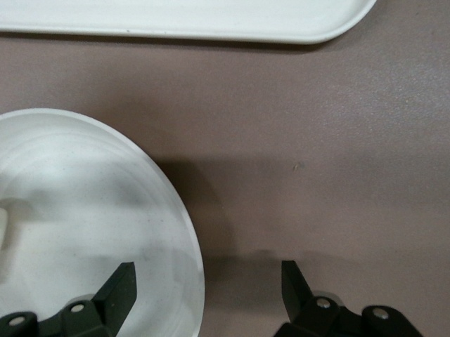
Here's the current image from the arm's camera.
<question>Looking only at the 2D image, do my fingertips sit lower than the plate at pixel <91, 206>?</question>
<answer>Yes.</answer>
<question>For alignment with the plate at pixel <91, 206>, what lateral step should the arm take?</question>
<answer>Should be 79 millimeters to the left.</answer>
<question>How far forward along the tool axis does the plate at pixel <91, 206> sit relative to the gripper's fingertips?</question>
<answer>21 millimeters along the approach axis.</answer>
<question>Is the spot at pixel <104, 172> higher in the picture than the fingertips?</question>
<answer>Yes.</answer>
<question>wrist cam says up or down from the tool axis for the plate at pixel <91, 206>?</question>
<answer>Up, in its own frame.</answer>
